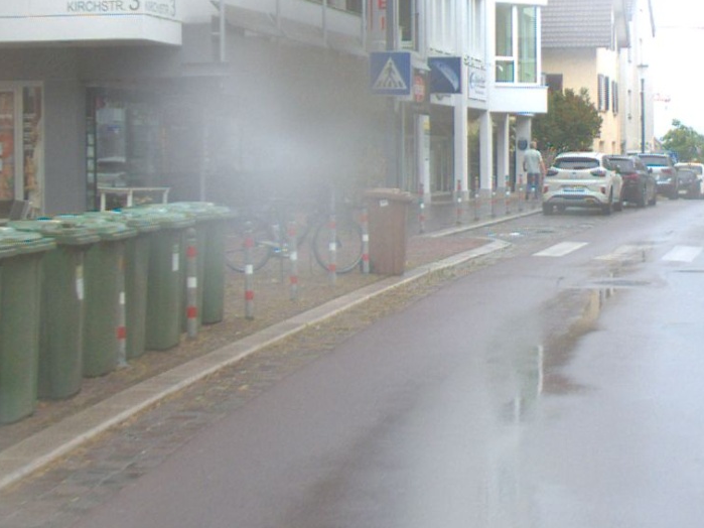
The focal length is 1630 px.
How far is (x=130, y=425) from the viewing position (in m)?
9.82

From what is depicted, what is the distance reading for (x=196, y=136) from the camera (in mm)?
34574

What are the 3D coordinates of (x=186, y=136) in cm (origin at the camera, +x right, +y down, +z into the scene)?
(-347, -258, 3464)

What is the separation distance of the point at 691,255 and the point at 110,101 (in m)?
12.0

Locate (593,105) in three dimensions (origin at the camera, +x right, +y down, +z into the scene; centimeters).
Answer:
(959, -600, 6385)

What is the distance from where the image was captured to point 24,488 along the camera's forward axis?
800cm

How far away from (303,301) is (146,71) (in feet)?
38.7

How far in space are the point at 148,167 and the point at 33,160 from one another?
3076 millimetres

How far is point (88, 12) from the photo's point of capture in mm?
26802

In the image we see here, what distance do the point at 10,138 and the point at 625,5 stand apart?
175 feet

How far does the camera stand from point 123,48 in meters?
28.4

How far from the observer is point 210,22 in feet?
96.0

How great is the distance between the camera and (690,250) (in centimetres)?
2712

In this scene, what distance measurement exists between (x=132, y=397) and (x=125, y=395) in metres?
0.10

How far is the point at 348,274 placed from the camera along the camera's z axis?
21.0 meters

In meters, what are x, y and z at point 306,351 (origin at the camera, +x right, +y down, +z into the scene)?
(-0.37, 0.69, 13.67)

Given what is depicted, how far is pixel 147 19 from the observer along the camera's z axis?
26613 mm

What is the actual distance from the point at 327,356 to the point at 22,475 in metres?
5.28
